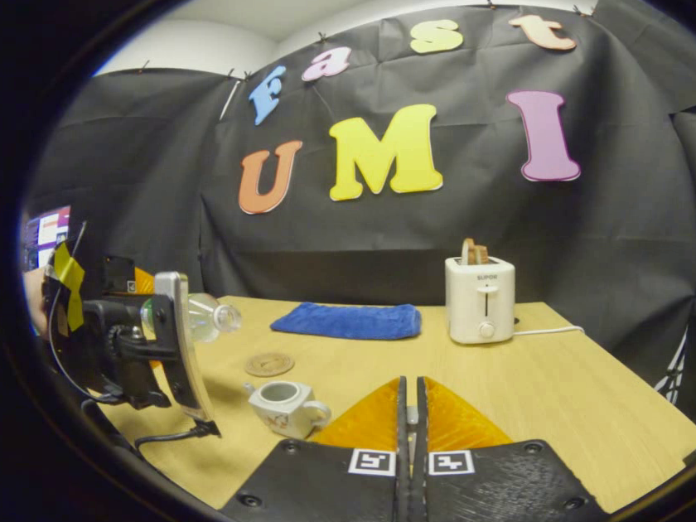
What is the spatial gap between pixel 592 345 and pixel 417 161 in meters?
0.663

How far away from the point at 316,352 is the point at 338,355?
0.148ft

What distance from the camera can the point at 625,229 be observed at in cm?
35.6

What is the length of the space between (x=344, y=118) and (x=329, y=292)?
666 mm

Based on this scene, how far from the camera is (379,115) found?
2.365ft

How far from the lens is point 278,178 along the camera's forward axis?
93.1cm

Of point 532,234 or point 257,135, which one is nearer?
point 532,234

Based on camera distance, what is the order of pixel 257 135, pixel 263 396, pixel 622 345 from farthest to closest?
pixel 257 135 → pixel 622 345 → pixel 263 396

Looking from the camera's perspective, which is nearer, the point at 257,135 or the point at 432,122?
the point at 432,122

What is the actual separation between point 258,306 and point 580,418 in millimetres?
873

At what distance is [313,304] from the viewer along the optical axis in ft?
2.464

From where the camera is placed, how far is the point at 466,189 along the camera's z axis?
0.597m

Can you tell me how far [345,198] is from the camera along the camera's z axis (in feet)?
2.601

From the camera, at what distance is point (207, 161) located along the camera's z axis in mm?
1128

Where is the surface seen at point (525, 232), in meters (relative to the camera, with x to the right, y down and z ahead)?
(0.427, -0.083, 0.533)

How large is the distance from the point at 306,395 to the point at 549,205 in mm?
653

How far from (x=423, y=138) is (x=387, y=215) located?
275mm

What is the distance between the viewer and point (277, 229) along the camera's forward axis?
0.923 metres

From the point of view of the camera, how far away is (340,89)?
0.798 m

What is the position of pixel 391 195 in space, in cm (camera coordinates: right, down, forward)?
(11.6, -20.8, 71.4)

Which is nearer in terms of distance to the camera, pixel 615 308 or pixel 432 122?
pixel 615 308

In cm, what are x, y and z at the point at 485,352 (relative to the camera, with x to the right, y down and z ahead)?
(22.8, 18.3, 38.5)

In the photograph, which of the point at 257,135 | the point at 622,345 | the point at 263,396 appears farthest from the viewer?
the point at 257,135
